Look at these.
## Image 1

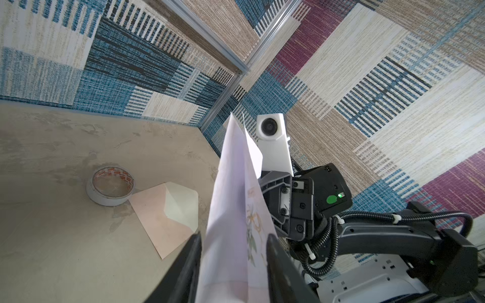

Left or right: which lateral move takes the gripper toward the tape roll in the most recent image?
left

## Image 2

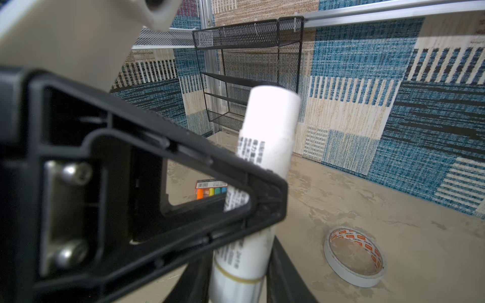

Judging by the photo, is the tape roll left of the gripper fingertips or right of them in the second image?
right

